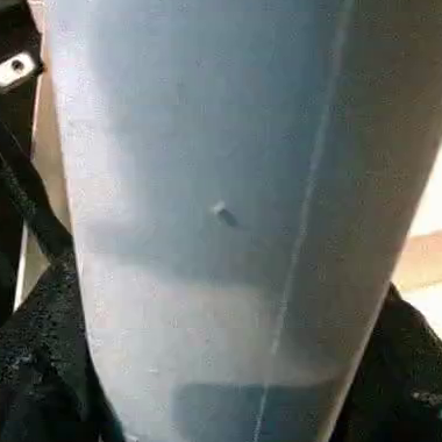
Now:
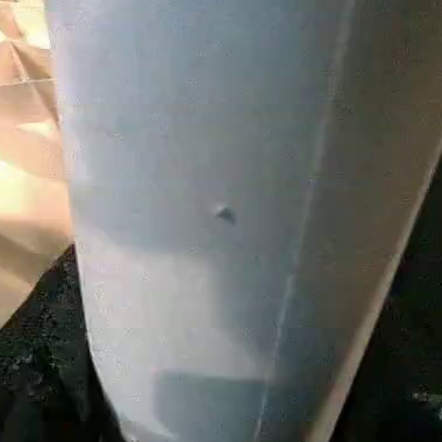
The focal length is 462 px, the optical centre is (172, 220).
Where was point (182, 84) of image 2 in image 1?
moved
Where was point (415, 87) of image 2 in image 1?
on the gripper
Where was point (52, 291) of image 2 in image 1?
on the gripper
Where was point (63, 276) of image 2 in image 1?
on the gripper
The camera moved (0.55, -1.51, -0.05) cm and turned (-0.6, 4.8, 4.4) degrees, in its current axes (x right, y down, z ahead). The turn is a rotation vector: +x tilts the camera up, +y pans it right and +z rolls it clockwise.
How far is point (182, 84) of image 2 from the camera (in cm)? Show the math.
In image 1: it moved, so can't triangulate
Depth by eye ≈ 4.3 cm
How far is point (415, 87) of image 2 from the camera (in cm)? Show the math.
In image 1: it moves with the camera, so can't triangulate
Depth by eye ≈ 4.3 cm
